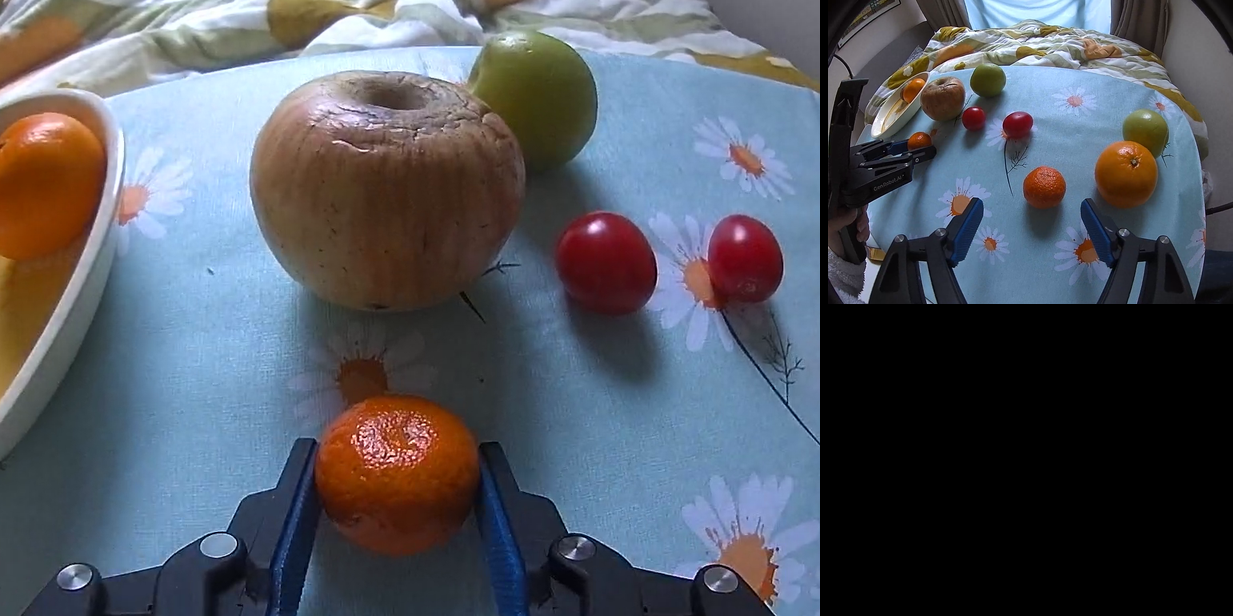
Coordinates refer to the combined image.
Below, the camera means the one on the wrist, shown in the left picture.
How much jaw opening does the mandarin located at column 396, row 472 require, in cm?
3 cm
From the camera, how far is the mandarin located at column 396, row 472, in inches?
4 in
